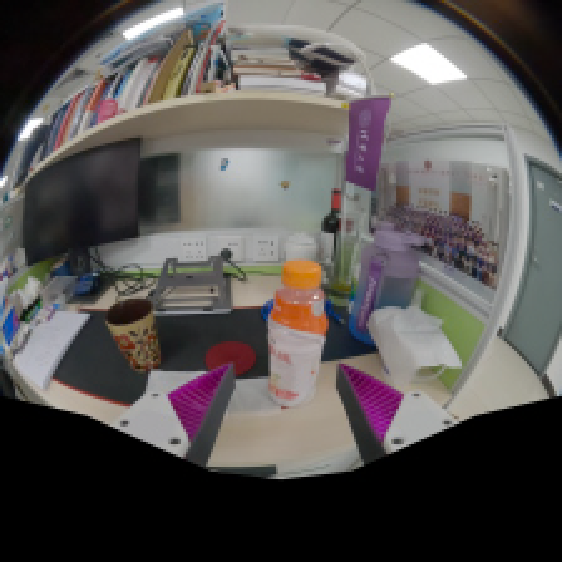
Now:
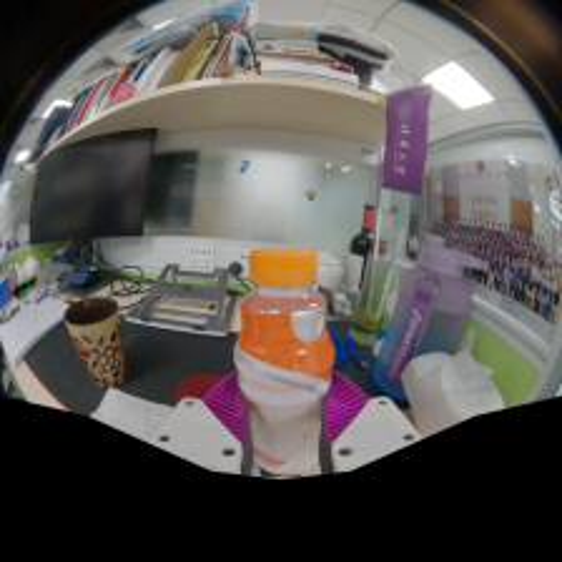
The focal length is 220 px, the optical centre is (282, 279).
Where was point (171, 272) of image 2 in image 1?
[171, 265]
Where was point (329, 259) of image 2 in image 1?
[306, 239]
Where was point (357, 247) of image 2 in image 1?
[327, 225]
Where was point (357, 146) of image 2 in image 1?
[324, 138]
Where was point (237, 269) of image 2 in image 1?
[227, 255]
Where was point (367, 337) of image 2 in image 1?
[342, 300]
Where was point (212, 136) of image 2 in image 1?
[192, 139]
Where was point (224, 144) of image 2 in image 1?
[204, 145]
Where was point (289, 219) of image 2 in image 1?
[268, 207]
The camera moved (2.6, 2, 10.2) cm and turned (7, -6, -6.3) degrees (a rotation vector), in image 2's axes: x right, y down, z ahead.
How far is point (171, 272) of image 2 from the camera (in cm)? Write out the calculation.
Same point in image 1: (171, 265)
Lens distortion: too large to triangulate
Depth: about 50.9 cm
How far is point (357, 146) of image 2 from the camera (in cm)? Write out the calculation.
Same point in image 1: (324, 138)
Lens distortion: too large to triangulate
Depth: about 51.4 cm
